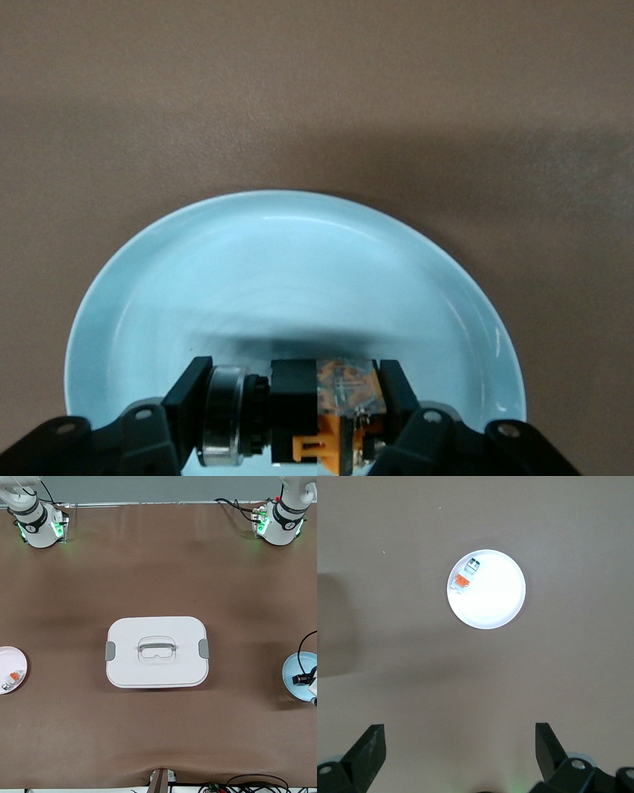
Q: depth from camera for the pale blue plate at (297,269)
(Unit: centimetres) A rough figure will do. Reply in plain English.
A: Depth: 15 cm.
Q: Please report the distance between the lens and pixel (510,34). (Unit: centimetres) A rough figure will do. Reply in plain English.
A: I'd say 13 cm.
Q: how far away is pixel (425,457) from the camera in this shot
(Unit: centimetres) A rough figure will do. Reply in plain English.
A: Somewhere near 9 cm.
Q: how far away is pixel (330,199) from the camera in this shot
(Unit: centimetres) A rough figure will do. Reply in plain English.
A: Pixel (330,199) sits about 13 cm away.
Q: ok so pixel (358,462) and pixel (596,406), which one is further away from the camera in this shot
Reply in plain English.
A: Farther: pixel (596,406)
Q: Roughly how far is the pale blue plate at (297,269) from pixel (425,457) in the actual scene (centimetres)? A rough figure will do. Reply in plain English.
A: About 8 cm, straight-line.
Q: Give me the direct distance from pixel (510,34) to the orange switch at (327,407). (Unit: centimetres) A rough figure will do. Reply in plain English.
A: About 14 cm apart.
